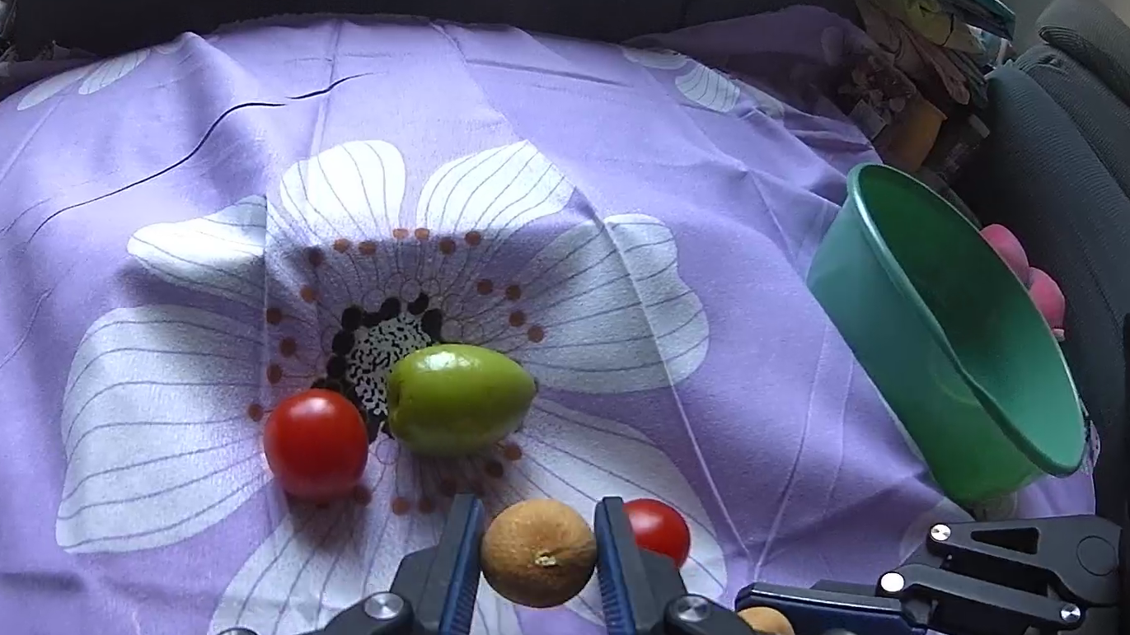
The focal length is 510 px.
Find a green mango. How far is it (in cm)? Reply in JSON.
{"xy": [453, 399], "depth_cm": 13.9}
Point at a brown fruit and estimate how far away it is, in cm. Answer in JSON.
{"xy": [541, 551], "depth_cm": 10.3}
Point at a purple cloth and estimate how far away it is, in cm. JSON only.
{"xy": [165, 239], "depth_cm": 13.8}
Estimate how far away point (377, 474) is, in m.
0.149
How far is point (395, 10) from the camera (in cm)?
35.6
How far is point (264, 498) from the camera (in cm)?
12.8
